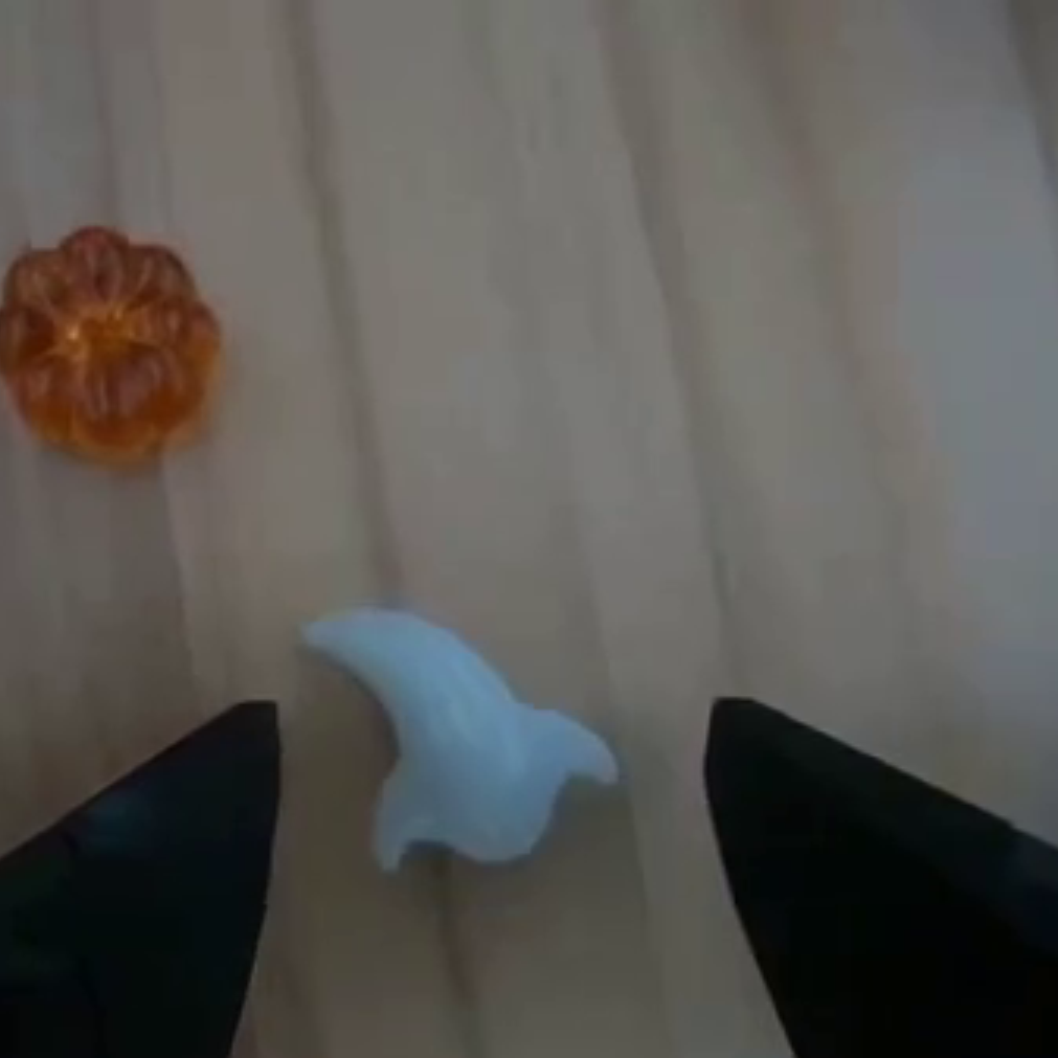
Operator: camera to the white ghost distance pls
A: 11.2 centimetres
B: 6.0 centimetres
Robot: A
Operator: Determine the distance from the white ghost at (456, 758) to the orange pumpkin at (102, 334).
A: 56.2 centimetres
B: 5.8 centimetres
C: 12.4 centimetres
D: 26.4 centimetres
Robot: B
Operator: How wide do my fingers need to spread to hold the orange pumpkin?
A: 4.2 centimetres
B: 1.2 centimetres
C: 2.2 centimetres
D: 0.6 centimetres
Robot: C
